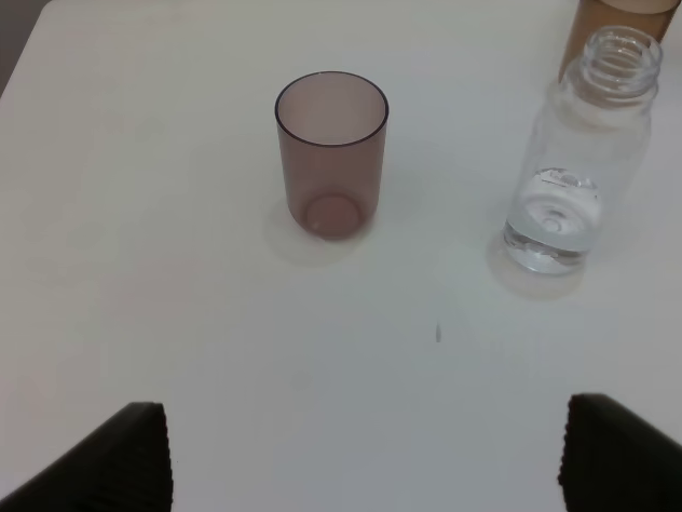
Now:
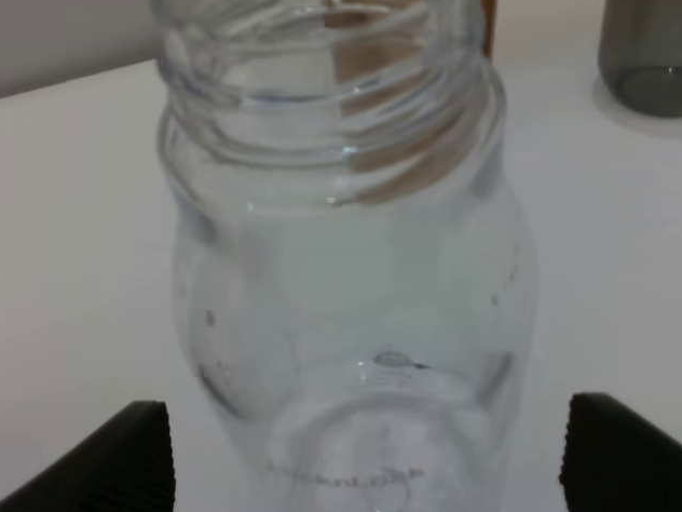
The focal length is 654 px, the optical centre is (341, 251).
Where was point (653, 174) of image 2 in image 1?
out of view
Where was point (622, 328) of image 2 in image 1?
[672, 226]
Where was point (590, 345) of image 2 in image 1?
[655, 228]
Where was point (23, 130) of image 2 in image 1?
[374, 37]
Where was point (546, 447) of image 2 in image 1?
[621, 257]
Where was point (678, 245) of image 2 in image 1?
out of view
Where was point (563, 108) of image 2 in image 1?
out of view
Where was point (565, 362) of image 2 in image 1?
[641, 231]
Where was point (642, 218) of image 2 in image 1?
out of view
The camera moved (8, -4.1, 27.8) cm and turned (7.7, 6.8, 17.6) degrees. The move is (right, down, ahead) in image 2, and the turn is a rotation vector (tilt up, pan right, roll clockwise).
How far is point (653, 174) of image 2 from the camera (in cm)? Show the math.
Match in image 1: out of view, so can't triangulate
Estimated depth ≈ 26.9 cm
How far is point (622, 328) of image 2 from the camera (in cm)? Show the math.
Match in image 1: (672, 226)
Lens distortion: small
Without the rotation = (672, 226) rotated by (-7.7, -6.8, -17.6) degrees = (571, 230)
Parallax in y = 230 - 328 = -98 px
Pixels from centre = 230 - 251 = -21 px
Depth = (focal length · move down - pixels from centre · move ahead) / parallax = (654 · (-4.1) - (-21) · 27.8) / (-98) = (-2681.4 - (-583.8)) / (-98) = -2097.6 / (-98) = 21.4 cm
